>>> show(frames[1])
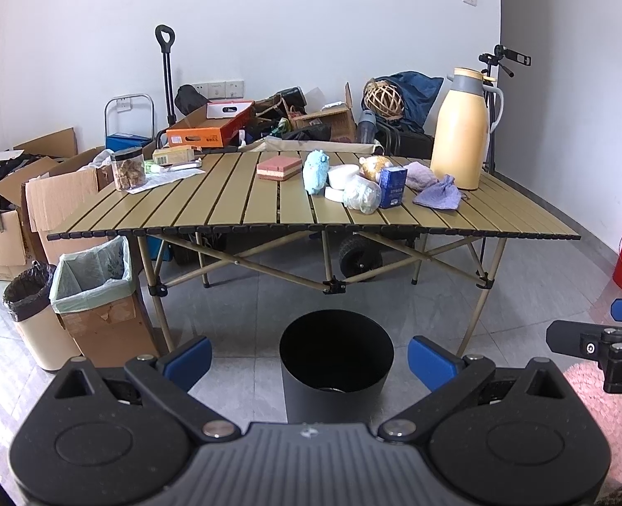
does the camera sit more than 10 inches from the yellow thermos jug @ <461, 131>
yes

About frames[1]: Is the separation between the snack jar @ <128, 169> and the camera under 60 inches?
yes

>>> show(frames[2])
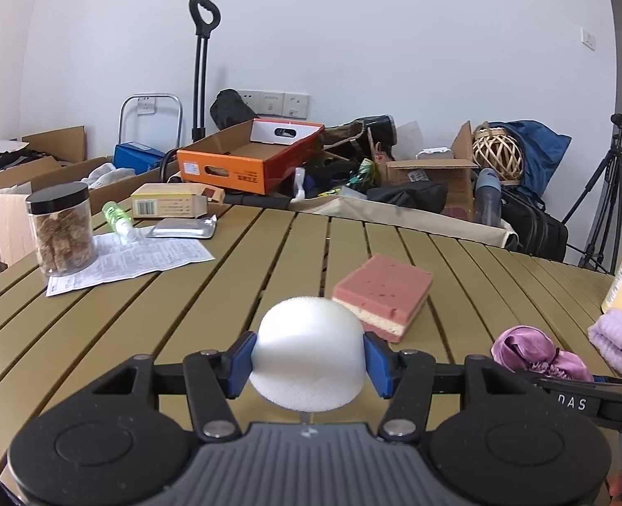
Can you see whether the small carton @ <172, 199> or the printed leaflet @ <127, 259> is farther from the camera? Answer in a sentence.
Checking the small carton @ <172, 199> against the printed leaflet @ <127, 259>, the farther from the camera turns out to be the small carton.

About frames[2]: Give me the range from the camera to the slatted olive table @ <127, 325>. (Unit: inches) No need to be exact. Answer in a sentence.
The slatted olive table @ <127, 325> has a depth from the camera of 9 inches.

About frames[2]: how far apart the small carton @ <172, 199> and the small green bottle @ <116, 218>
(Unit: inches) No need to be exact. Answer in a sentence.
The estimated distance from the small green bottle @ <116, 218> to the small carton @ <172, 199> is 4 inches.

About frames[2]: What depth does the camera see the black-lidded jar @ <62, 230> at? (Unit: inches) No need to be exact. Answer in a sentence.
The distance between the lens and the black-lidded jar @ <62, 230> is 11 inches.

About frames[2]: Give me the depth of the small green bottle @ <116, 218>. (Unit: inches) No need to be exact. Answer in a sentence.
The camera sees the small green bottle @ <116, 218> at a depth of 15 inches.

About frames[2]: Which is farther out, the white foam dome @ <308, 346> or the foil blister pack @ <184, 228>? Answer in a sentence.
Given the white foam dome @ <308, 346> and the foil blister pack @ <184, 228>, the farther one from the lens is the foil blister pack.

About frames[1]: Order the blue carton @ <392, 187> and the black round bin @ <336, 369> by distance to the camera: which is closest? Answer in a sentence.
Out of the blue carton @ <392, 187> and the black round bin @ <336, 369>, closest to the camera is the blue carton.

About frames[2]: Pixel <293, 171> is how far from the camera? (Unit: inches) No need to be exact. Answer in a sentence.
The distance from the camera to pixel <293, 171> is 27 inches.

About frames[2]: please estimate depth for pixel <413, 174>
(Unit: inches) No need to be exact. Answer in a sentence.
The z-distance from the camera to pixel <413, 174> is 25 inches.

